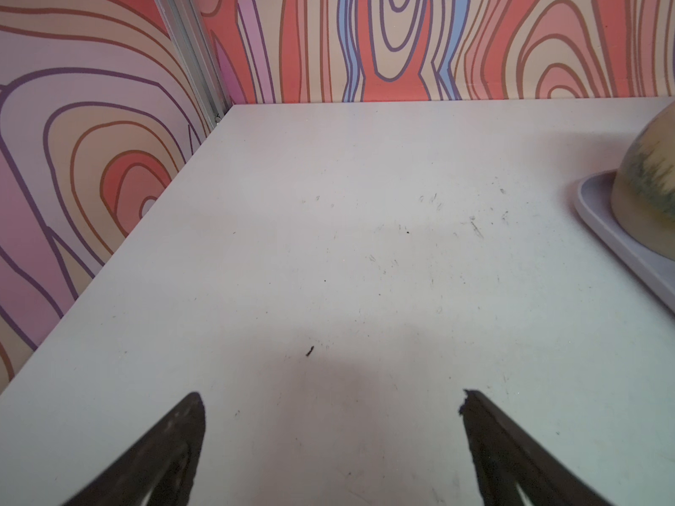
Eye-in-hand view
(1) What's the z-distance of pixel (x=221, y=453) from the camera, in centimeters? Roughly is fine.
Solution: 15 centimeters.
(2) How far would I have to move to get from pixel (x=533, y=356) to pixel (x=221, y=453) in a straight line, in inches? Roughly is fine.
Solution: 7 inches.
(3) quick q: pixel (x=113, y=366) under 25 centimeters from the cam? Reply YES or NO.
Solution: YES.
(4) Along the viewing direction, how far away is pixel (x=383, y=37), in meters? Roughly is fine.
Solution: 0.36 meters.
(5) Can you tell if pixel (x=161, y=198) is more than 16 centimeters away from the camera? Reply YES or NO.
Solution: YES.
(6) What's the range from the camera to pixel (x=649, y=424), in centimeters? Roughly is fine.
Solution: 14 centimeters.
